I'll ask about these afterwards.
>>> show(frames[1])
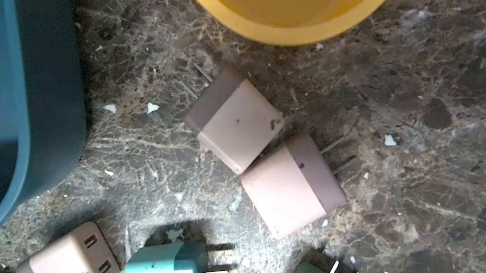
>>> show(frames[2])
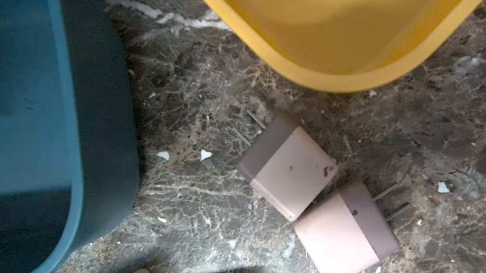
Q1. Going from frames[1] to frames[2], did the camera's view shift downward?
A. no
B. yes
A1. A.

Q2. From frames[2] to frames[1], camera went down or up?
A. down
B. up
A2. A.

